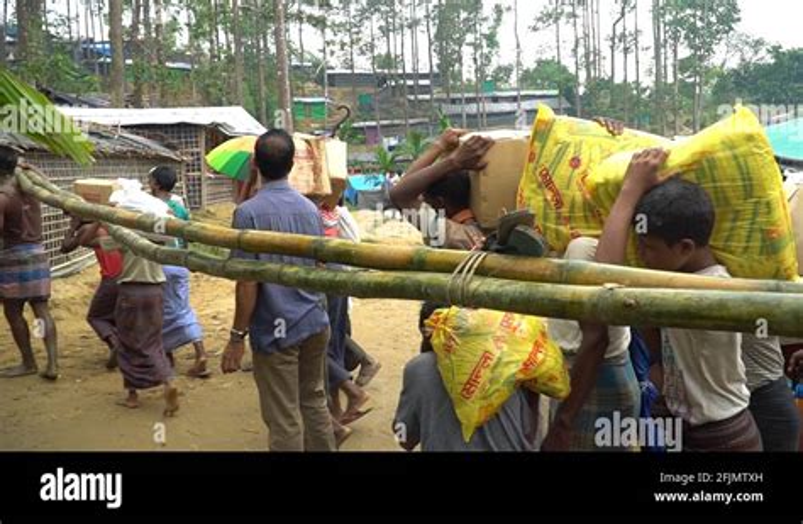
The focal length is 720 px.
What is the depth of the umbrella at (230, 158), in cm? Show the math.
Endpoints: (204, 158), (252, 158)
True size: about 29.5 cm
Apparent size = 252 - 204 = 48 px
Depth = focal length * true size / apparent size = 720 * 29.5 / 48 = 442.5 cm
